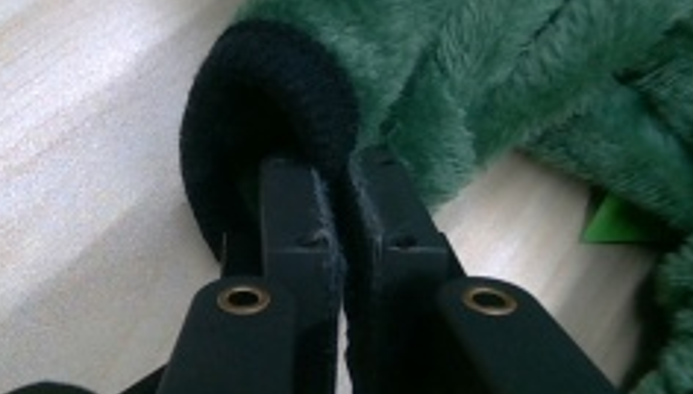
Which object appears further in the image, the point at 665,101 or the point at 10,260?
the point at 665,101

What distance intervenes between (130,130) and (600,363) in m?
0.106

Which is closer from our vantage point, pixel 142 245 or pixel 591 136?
pixel 142 245

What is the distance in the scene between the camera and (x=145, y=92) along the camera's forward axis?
4.82 inches

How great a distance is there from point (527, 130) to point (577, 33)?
22 mm

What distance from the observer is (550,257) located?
0.145 meters

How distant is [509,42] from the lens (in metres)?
0.128

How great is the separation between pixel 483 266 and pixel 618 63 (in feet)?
0.164

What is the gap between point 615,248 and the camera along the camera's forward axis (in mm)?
152

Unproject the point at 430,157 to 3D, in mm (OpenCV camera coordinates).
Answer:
(14, -7, 110)

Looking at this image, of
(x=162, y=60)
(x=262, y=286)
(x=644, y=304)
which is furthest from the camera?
(x=644, y=304)

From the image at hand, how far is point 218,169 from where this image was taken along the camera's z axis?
0.094 metres

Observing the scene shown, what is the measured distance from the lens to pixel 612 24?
132 millimetres

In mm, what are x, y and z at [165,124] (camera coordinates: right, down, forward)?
(-36, -14, 122)

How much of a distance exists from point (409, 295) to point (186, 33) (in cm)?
8.0

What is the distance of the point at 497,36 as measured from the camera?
12.6 cm

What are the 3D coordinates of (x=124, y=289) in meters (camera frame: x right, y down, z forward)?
(-0.040, 0.017, 0.111)

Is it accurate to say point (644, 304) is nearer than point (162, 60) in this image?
No

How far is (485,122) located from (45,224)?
8.3 cm

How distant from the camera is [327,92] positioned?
0.088 meters

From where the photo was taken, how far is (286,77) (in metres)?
0.086

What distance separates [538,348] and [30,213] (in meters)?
0.087

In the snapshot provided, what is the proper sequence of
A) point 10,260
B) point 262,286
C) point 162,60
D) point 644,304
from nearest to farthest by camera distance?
point 262,286
point 10,260
point 162,60
point 644,304
